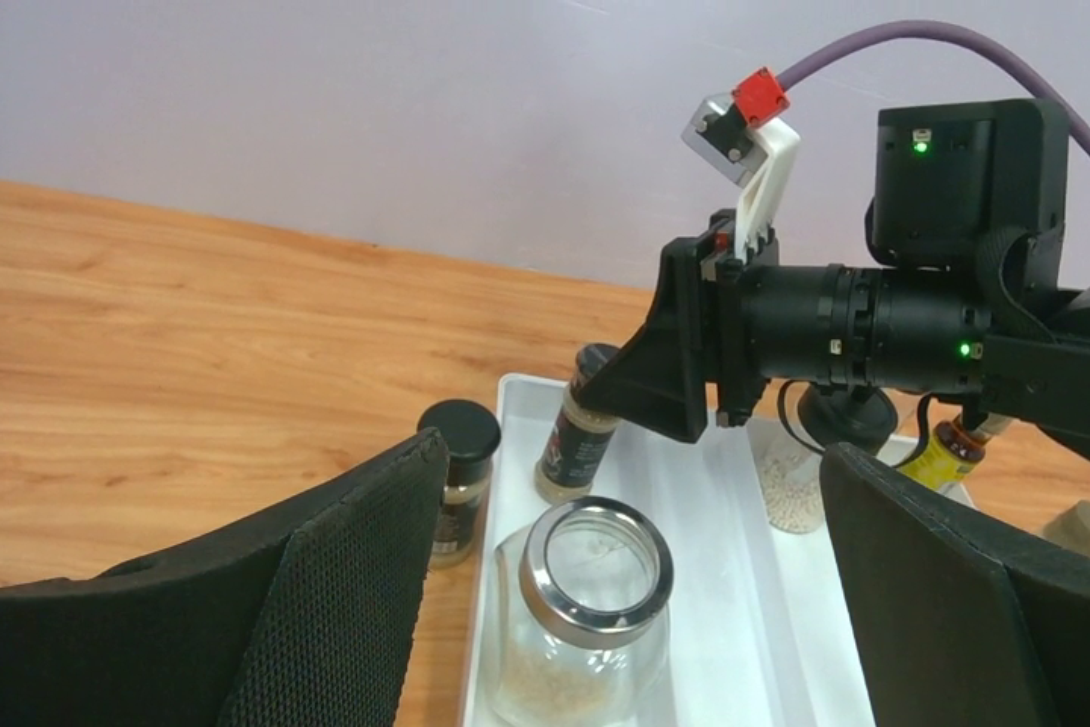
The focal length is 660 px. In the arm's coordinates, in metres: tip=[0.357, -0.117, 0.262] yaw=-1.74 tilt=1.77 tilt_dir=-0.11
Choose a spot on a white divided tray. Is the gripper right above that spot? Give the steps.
White divided tray: at (765, 667)
Spot straight below the gripper: below the picture
Offset right in the picture ≈ 0.151 m
Offset up in the picture ≈ 0.094 m
Picture right, in the arm's axes = (cos(yaw), sin(yaw)) = (cos(-1.74), sin(-1.74)) = (-0.168, -0.986)
Picture up, in the arm's axes = (-sin(yaw), cos(yaw)) = (0.986, -0.168)
Move = offset right × picture right + offset up × picture up = 0.151 × (-0.168, -0.986) + 0.094 × (0.986, -0.168) = (0.067, -0.165) m
Target = tip + move = (0.357, -0.117) + (0.067, -0.165) = (0.424, -0.282) m
Distance to move = √(0.067² + (-0.165)²) = 0.178 m
Lined up (within 0.02 m)? 0.178 ≥ 0.02, so no
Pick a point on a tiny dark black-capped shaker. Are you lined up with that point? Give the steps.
Tiny dark black-capped shaker: at (467, 424)
Spot straight below the gripper: below the picture
Offset right in the picture ≈ -0.051 m
Offset up in the picture ≈ 0.134 m
Picture right, in the arm's axes = (cos(yaw), sin(yaw)) = (cos(-1.74), sin(-1.74)) = (-0.168, -0.986)
Picture up, in the arm's axes = (-sin(yaw), cos(yaw)) = (0.986, -0.168)
Move = offset right × picture right + offset up × picture up = -0.051 × (-0.168, -0.986) + 0.134 × (0.986, -0.168) = (0.141, 0.028) m
Target = tip + move = (0.357, -0.117) + (0.141, 0.028) = (0.498, -0.089) m
Distance to move = √(0.141² + 0.028²) = 0.144 m
Lined up (within 0.02 m)? 0.144 ≥ 0.02, so no
